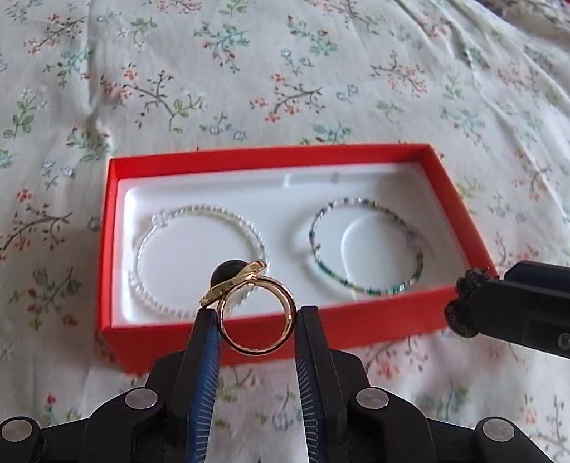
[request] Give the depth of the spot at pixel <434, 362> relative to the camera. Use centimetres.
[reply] 20.8 centimeters
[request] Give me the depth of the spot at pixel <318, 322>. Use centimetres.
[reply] 11.1 centimeters
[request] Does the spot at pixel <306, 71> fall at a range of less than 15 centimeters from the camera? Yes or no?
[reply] No
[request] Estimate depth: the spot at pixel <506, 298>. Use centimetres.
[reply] 11.6 centimeters
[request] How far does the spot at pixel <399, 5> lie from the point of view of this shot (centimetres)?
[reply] 39.4 centimeters
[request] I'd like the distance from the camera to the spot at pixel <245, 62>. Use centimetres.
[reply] 31.6 centimeters
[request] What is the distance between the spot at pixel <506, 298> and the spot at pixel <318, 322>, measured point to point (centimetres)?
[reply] 6.1 centimeters
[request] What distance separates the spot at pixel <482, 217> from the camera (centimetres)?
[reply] 27.2 centimeters
